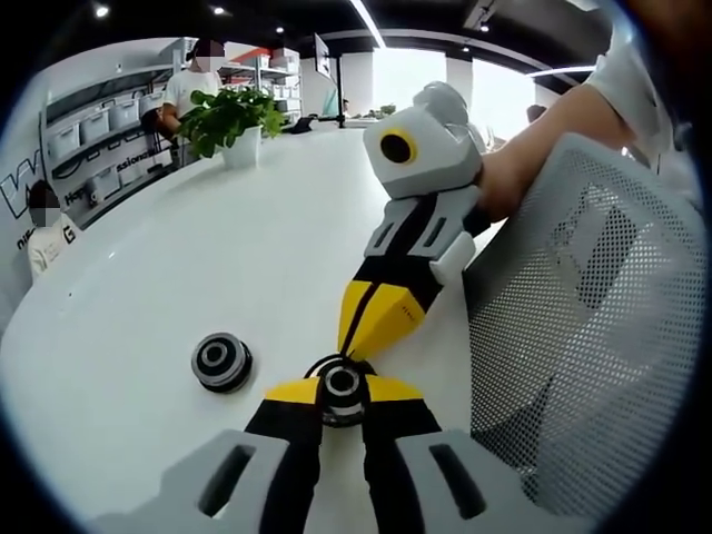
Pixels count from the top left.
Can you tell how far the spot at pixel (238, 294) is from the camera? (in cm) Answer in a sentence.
In camera coordinates, the spot at pixel (238, 294) has a depth of 20.9 centimetres.
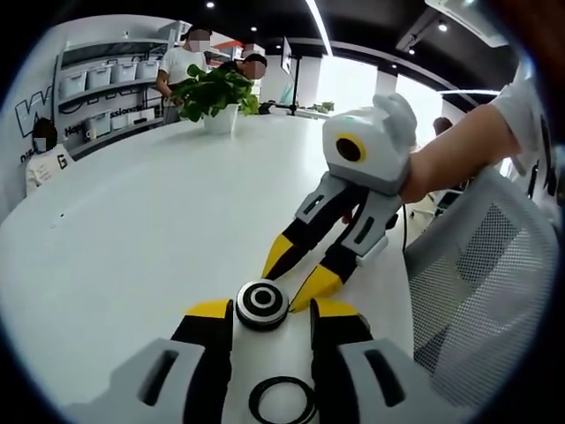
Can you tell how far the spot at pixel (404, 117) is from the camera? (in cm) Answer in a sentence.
In camera coordinates, the spot at pixel (404, 117) has a depth of 10.8 centimetres.
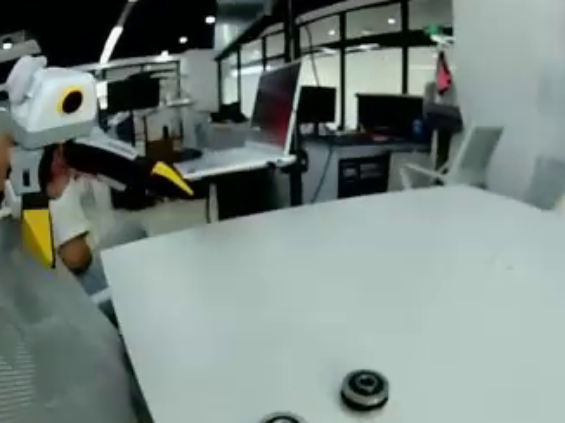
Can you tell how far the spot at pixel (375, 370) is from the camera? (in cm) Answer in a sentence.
In camera coordinates, the spot at pixel (375, 370) has a depth of 30.3 centimetres.
